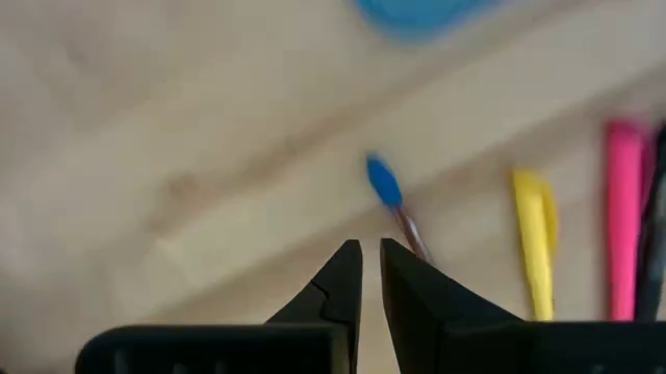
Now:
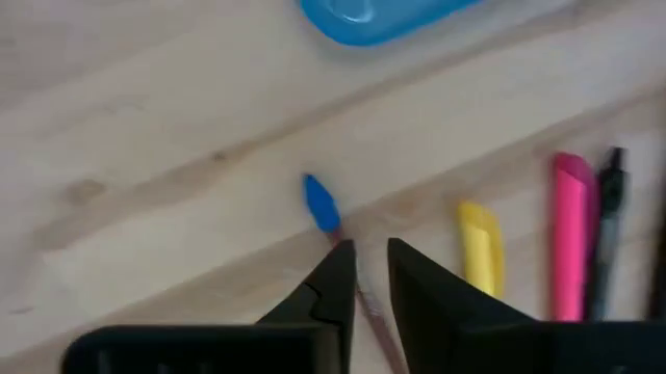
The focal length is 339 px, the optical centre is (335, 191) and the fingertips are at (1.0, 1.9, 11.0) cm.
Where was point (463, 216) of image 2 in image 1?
[517, 184]
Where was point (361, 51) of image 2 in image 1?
[412, 39]
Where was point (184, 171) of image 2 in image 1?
[262, 159]
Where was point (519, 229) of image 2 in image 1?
[573, 193]
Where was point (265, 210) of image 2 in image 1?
[333, 189]
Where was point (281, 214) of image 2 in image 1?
[348, 192]
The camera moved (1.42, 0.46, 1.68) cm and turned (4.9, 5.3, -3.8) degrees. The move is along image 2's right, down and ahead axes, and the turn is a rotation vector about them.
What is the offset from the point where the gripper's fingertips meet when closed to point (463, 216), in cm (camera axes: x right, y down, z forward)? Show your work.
In image 1: (517, 184)
Lens distortion: small
Without the rotation = (517, 184) rotated by (-4.9, -5.3, 3.8) degrees = (478, 223)
Disparity in x = 478 − 463 = 15 px
Pixels from centre = 478 − 335 = 143 px
Depth = (focal length × move right − pixels from centre × move ahead) ÷ disparity = (339 × 1.42 − 143 × 1.68) ÷ 15 = (481.38 − 240.24) ÷ 15 = 241.14 ÷ 15 = 16.1 cm
Right of the camera = (x − centre x) × depth ÷ focal length = (463 − 335) × 16.1 ÷ 339 = 6.1 cm
Down from the camera = (y − centre y) × depth ÷ focal length = (216 − 191) × 16.1 ÷ 339 = 1.2 cm
Offset = (right, down, depth) − fingertips = (6.1, 1.2, 16.1) − (1.0, 1.9, 11.0) = (5.1, -0.7, 5.1) cm
Between the fingers? no
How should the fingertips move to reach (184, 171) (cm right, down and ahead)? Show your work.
In image 1: (262, 159)
Lens distortion: small
Without the rotation = (262, 159) rotated by (-4.9, -5.3, 3.8) degrees = (230, 182)
Disparity in x = 230 − 184 = 46 px
Pixels from centre = 230 − 335 = -105 px
Depth = (focal length × move right − pixels from centre × move ahead) ÷ disparity = (339 × 1.42 − (-105) × 1.68) ÷ 46 = (481.38 − (-176.4)) ÷ 46 = 657.78 ÷ 46 = 14.3 cm
Right of the camera = (x − centre x) × depth ÷ focal length = (184 − 335) × 14.3 ÷ 339 = -6.4 cm
Down from the camera = (y − centre y) × depth ÷ focal length = (171 − 191) × 14.3 ÷ 339 = -0.8 cm
Offset = (right, down, depth) − fingertips = (-6.4, -0.8, 14.3) − (1.0, 1.9, 11.0) = (-7.4, -2.7, 3.3) cm
Between the fingers? no
